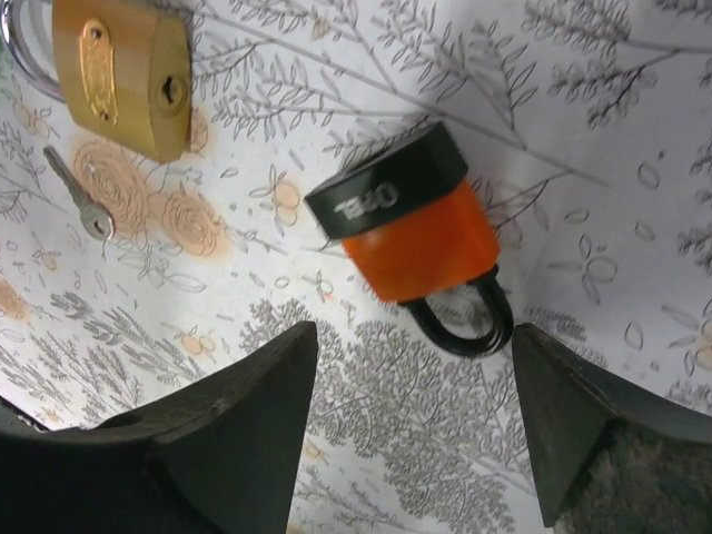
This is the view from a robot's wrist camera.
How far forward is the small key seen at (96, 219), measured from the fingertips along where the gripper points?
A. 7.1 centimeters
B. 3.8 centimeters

A.

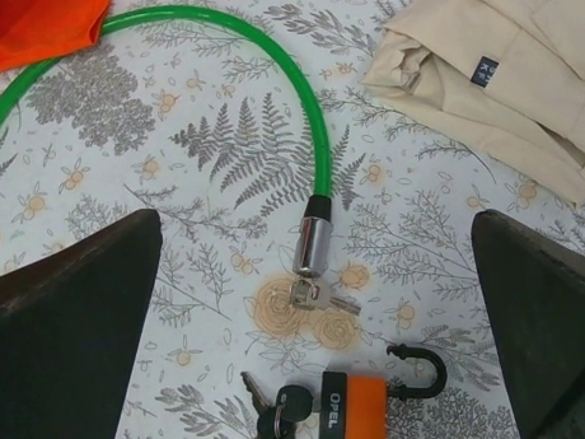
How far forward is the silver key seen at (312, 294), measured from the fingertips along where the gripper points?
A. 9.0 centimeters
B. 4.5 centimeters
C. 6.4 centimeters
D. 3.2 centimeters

A.

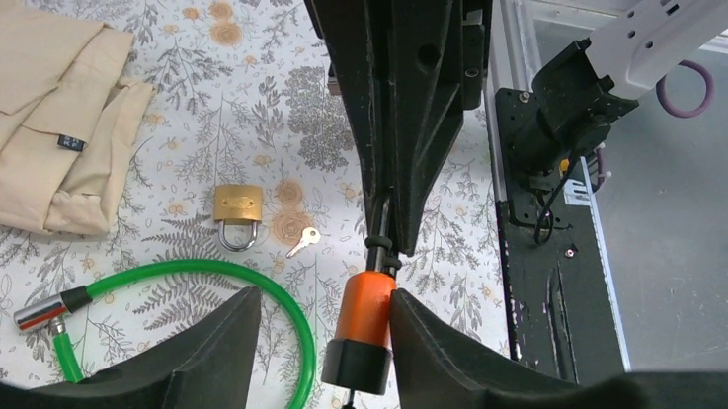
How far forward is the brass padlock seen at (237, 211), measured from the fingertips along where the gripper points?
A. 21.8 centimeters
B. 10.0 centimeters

A.

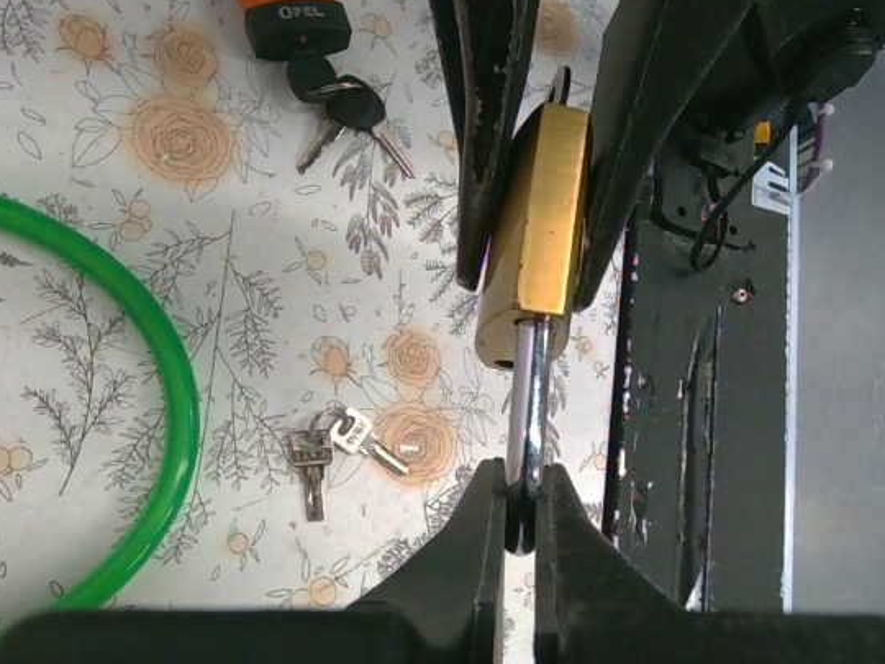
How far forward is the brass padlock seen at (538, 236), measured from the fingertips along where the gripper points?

1.5 centimeters

